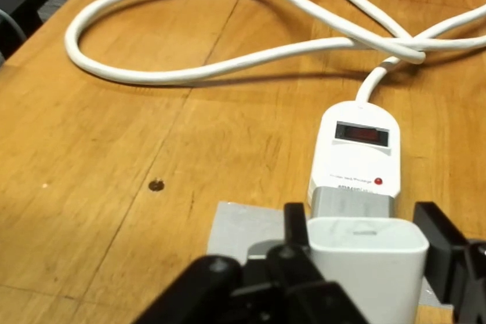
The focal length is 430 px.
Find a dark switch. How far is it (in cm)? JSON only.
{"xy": [362, 133], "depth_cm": 25.8}
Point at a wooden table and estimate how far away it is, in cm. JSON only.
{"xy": [68, 174], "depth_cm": 26.5}
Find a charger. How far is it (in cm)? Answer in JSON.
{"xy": [372, 261], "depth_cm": 14.9}
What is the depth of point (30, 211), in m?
0.25
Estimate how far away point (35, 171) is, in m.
0.27
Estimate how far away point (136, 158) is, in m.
0.28
